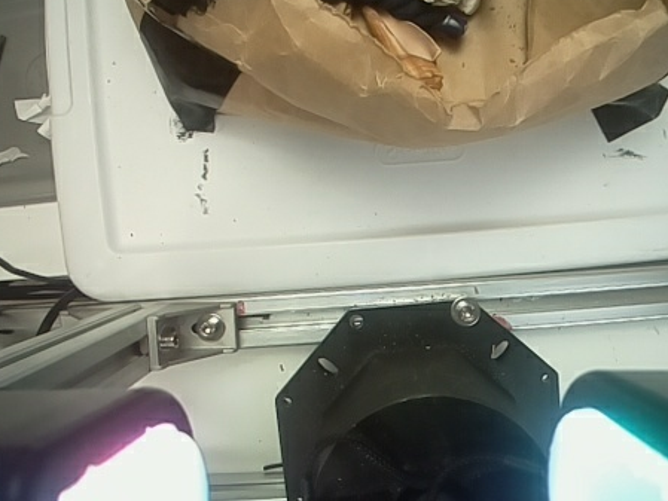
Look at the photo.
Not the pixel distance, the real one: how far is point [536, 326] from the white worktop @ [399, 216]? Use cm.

around 10.6 cm

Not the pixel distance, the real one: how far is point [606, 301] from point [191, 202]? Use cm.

around 25.8 cm

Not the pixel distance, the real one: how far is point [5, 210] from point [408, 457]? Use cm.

around 31.5 cm

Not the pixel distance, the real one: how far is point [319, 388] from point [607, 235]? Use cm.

around 19.2 cm

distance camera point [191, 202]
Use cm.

around 30.1 cm

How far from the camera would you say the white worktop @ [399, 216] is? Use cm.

around 29.1 cm

